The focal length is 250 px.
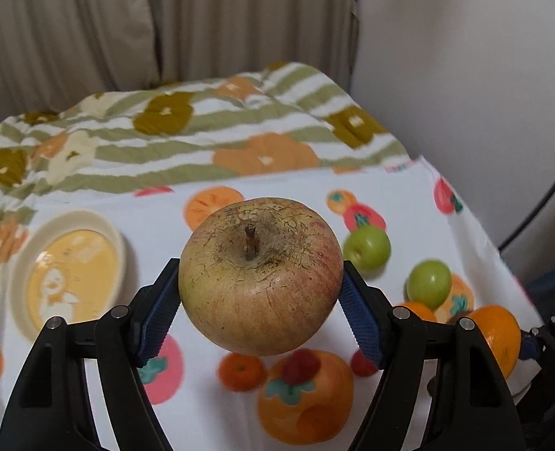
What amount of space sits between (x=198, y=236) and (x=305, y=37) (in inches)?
53.80

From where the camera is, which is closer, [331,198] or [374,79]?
[331,198]

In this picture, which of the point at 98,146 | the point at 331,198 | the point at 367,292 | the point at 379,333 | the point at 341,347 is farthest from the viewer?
the point at 98,146

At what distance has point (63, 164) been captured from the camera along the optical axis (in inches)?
24.29

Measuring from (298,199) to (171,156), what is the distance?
19.66 inches

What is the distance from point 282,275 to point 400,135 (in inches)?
43.83

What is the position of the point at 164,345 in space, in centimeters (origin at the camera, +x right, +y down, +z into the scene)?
(-10.7, 12.1, 20.4)

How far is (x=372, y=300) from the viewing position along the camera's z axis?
90 millimetres

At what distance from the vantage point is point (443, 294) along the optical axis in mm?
206

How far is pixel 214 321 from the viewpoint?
8.3 cm

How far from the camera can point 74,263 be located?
0.234 m

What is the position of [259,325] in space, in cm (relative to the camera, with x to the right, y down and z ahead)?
(-0.6, 3.5, 8.1)

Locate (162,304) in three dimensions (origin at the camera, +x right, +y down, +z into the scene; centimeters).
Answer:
(-4.4, 3.2, 8.7)

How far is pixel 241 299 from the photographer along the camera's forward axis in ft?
0.265

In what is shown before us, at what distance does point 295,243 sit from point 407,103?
3.472ft

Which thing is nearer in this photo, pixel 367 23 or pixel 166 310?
pixel 166 310

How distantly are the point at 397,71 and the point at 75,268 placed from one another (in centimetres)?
121.5

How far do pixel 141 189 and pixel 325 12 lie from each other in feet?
4.004

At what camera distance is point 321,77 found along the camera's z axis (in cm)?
89.0

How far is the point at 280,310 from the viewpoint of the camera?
0.082m

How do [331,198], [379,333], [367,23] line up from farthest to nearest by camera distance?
[367,23] > [331,198] > [379,333]

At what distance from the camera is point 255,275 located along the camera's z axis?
0.277 feet

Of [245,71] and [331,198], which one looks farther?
[245,71]
